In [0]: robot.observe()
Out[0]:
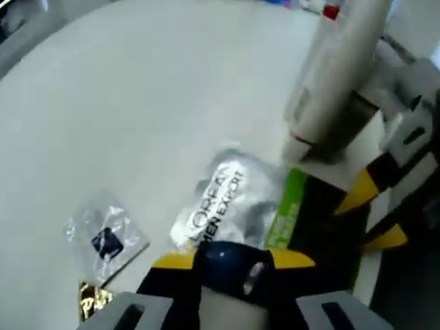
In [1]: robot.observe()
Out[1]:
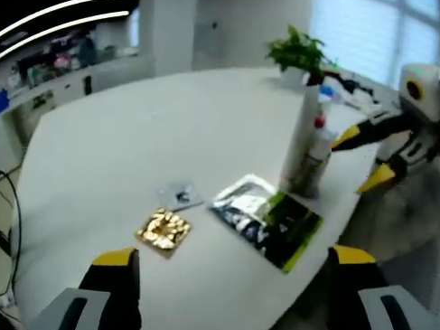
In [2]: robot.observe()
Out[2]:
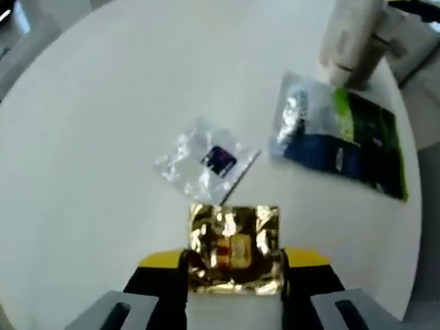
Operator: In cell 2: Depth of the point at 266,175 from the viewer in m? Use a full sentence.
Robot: From the lens, the point at 266,175 is about 0.143 meters away.
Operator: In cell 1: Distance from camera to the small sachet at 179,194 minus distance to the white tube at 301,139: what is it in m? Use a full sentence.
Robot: Along the depth axis, the small sachet at 179,194 lies beyond the white tube at 301,139 by 0.053 meters.
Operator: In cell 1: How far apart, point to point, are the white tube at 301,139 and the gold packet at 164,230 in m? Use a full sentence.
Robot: Measured in 3D, the distance from the white tube at 301,139 to the gold packet at 164,230 is 0.234 meters.
